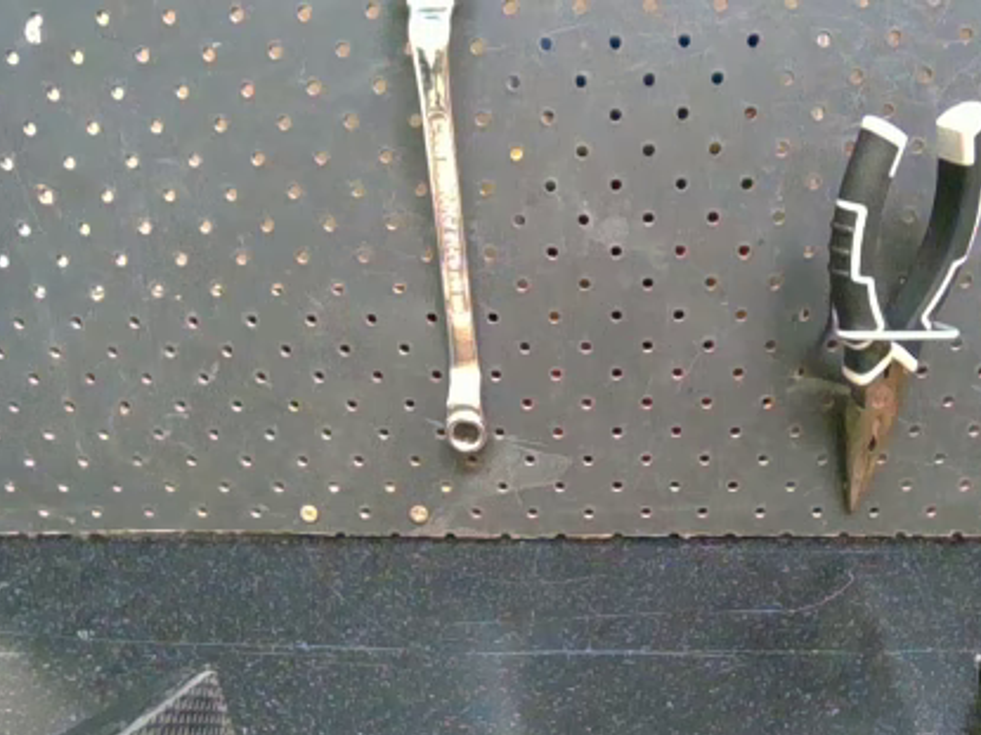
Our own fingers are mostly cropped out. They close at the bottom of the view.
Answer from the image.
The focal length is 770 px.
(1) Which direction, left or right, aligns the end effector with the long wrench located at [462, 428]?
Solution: left
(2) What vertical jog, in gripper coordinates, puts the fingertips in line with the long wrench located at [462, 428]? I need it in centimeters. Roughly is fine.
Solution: down by 8
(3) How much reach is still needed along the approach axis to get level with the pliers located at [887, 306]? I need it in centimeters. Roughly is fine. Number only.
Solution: 23
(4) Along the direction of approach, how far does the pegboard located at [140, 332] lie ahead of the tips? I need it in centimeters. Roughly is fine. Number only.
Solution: 23
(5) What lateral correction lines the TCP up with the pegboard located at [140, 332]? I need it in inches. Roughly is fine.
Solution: left by 8
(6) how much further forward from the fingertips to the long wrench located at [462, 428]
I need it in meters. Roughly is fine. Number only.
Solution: 0.23
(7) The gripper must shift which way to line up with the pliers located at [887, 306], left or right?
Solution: right
